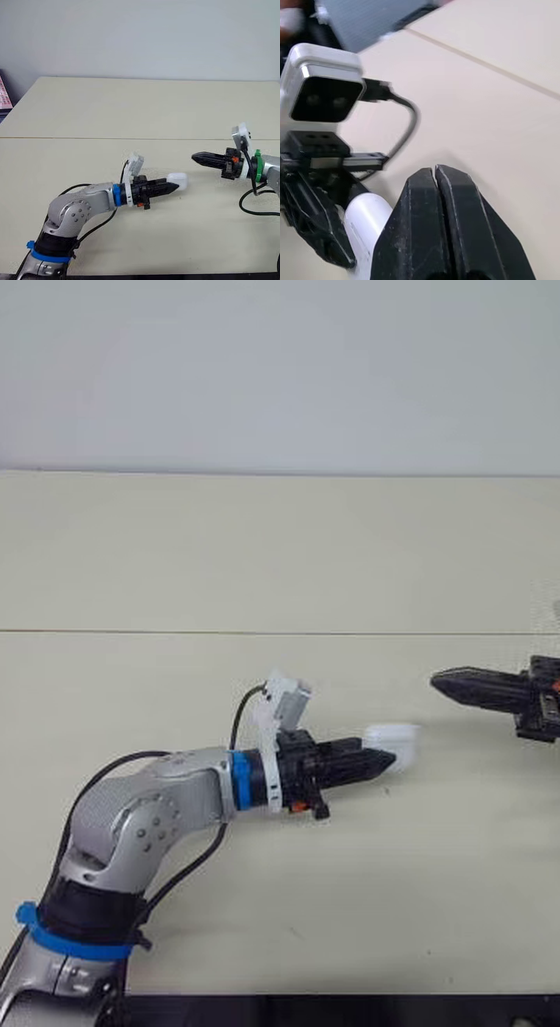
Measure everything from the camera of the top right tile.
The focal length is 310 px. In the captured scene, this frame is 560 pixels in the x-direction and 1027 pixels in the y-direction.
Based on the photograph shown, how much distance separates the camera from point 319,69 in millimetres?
190

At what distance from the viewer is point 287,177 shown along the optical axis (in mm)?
198

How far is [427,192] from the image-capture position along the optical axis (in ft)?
0.24

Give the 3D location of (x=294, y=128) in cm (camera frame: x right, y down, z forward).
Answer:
(-8.7, -0.8, 21.2)

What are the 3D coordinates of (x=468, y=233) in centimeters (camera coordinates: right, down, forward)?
(1.0, 1.9, 6.4)

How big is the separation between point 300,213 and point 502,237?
14.2 cm

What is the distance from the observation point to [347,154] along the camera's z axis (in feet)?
0.72

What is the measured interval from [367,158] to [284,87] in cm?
8.4

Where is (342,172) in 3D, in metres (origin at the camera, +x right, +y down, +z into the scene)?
(-0.055, 0.023, 0.219)

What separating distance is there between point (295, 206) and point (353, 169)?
59 millimetres

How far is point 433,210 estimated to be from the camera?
68 mm

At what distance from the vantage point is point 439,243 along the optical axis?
0.06 m

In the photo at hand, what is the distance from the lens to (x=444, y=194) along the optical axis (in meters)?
0.07

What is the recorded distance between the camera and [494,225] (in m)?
0.07

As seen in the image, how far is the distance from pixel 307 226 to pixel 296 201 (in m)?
0.02

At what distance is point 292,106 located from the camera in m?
0.20

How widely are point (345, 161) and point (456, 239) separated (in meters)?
0.17

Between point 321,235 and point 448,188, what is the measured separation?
0.10 meters
